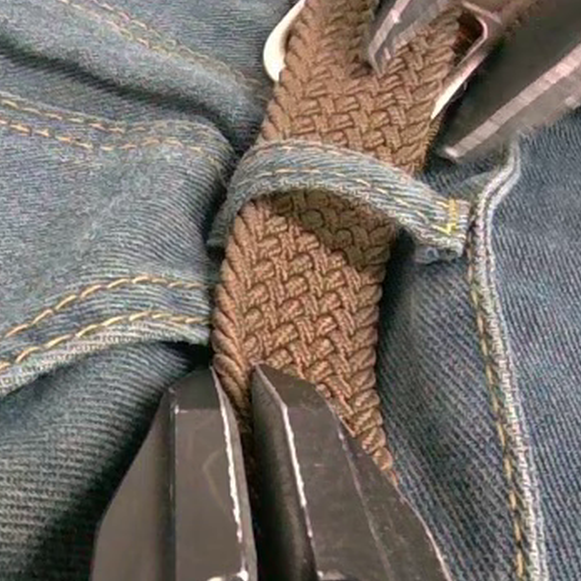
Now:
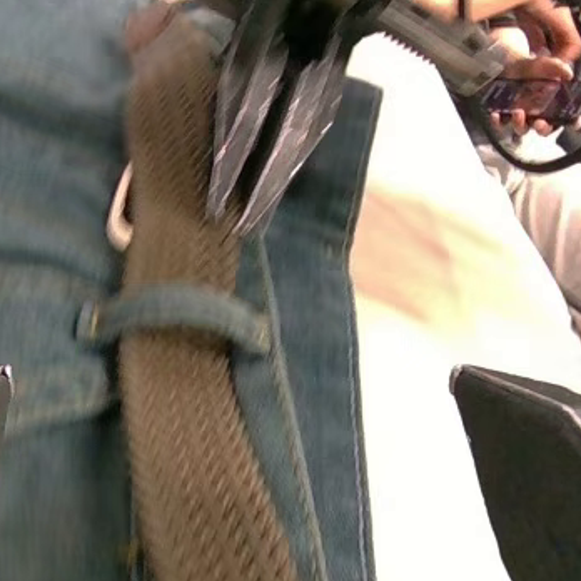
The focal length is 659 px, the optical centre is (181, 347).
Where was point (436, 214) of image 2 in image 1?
out of view
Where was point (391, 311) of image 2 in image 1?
out of view
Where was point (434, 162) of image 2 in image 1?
out of view
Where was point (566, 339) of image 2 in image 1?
out of view
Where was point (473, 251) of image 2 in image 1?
out of view
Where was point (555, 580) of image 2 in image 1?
on the gripper
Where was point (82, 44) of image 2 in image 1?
out of view
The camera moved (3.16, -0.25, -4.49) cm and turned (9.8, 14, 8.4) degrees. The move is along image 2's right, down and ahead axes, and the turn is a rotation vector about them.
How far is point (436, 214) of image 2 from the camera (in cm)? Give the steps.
In image 1: out of view, so can't triangulate
Estimated depth ≈ 29.5 cm
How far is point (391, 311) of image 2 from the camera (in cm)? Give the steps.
In image 1: out of view, so can't triangulate
Estimated depth ≈ 22.7 cm
